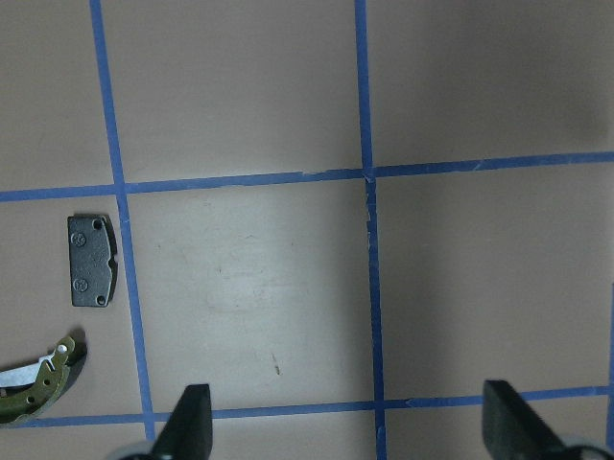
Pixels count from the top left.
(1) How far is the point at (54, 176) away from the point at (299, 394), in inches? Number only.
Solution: 12.8
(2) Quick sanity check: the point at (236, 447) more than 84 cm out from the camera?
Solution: No.
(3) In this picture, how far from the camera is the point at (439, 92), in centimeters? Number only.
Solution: 41.4
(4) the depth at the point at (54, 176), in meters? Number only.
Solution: 0.427
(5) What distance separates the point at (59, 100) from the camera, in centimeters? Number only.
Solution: 41.6
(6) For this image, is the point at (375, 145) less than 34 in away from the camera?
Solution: Yes.
